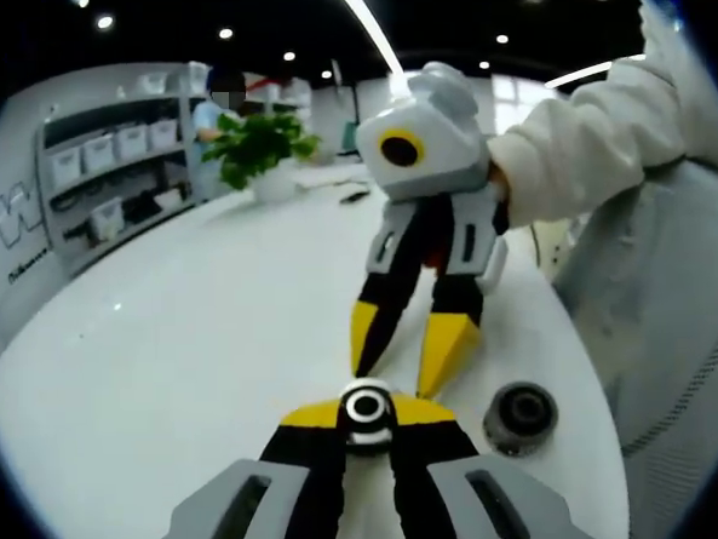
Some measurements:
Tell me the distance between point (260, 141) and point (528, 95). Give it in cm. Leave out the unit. 544
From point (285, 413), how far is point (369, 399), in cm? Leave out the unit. 5
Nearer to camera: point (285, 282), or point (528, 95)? point (285, 282)
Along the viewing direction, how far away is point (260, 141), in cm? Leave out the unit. 61
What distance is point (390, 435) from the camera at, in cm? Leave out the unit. 11
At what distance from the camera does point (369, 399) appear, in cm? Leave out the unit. 12
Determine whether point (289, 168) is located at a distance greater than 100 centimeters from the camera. no
